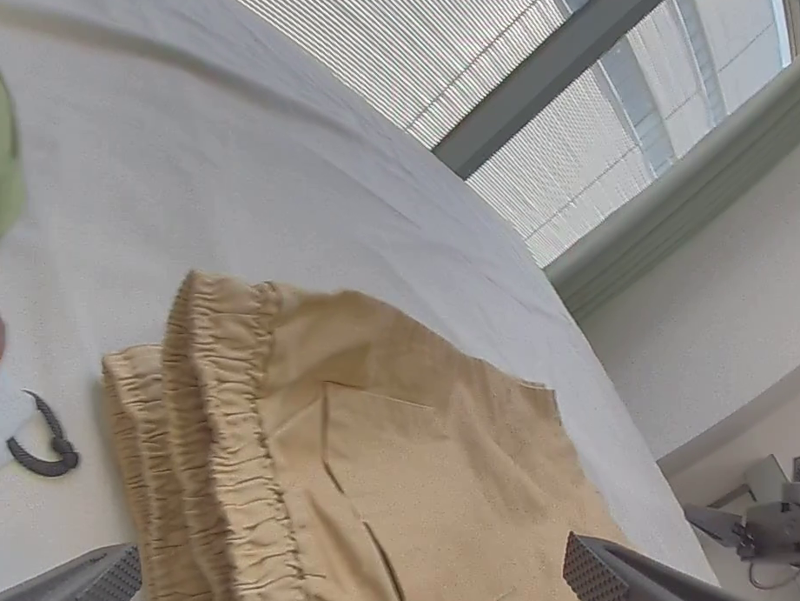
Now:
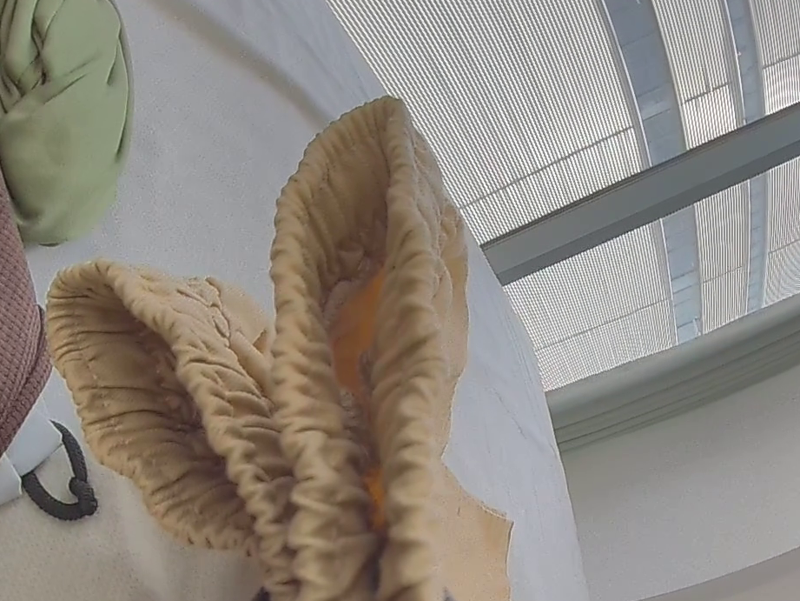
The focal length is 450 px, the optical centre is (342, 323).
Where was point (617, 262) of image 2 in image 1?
[573, 123]
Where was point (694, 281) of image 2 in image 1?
[656, 120]
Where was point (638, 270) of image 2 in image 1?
[598, 125]
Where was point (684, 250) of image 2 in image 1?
[636, 93]
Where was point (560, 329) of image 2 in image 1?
[543, 209]
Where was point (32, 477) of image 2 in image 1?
[13, 441]
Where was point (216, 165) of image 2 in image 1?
[120, 141]
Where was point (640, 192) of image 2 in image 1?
[568, 44]
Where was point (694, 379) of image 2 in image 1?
[686, 213]
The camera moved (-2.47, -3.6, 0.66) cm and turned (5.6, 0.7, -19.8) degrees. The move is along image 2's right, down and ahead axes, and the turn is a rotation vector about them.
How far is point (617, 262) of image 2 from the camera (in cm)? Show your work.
Same point in image 1: (573, 123)
Lens distortion: too large to triangulate
Estimated depth ≈ 142.1 cm
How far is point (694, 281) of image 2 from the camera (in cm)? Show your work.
Same point in image 1: (656, 120)
Lens distortion: too large to triangulate
Estimated depth ≈ 145.2 cm
